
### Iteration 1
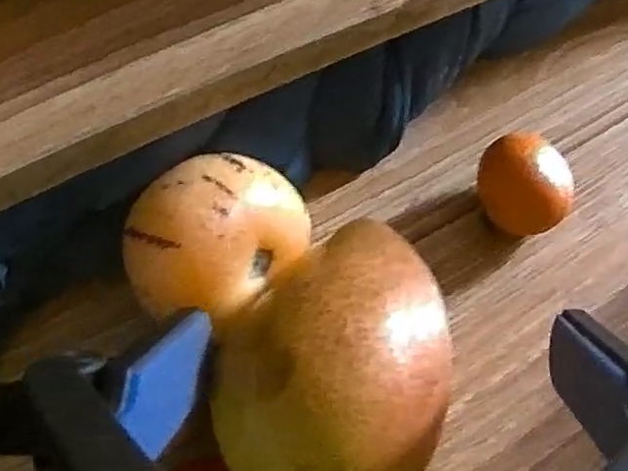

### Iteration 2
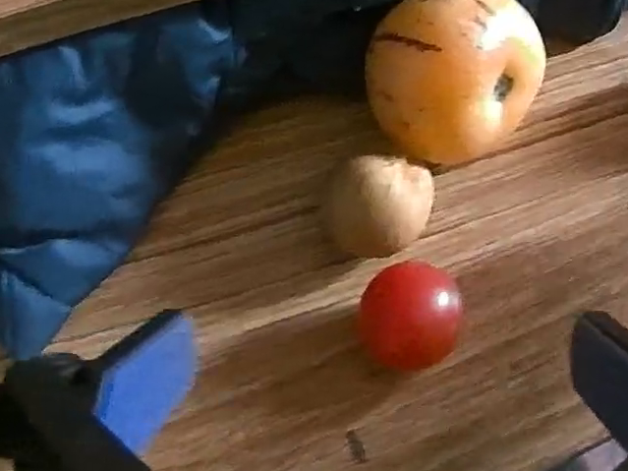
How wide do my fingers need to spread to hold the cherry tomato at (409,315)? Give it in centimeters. 2.3 centimeters

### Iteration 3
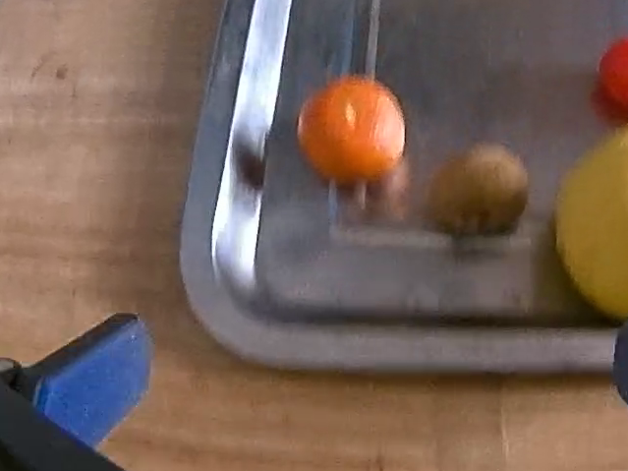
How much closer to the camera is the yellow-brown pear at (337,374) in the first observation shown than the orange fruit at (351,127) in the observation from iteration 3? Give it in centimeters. 8.2 centimeters
